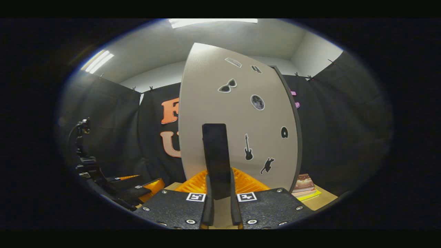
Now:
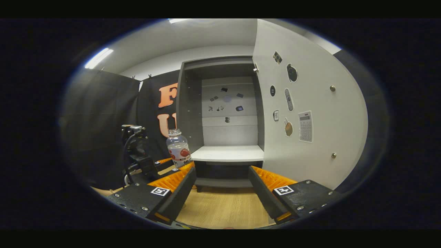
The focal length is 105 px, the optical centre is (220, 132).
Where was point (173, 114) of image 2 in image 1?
[178, 132]
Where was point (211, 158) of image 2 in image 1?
hidden
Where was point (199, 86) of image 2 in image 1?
hidden
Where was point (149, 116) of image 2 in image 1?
[151, 133]
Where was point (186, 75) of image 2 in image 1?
hidden
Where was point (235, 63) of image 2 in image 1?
hidden
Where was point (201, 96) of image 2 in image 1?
hidden
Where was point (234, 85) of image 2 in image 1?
hidden
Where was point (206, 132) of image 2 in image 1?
hidden
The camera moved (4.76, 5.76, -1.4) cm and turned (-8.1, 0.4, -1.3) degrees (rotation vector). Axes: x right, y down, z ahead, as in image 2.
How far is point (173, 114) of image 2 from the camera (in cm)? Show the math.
In image 1: (178, 132)
Lens distortion: too large to triangulate
Depth by eye: about 96.8 cm
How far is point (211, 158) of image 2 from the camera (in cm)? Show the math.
In image 1: hidden, so can't triangulate
Depth by eye: about 48.5 cm
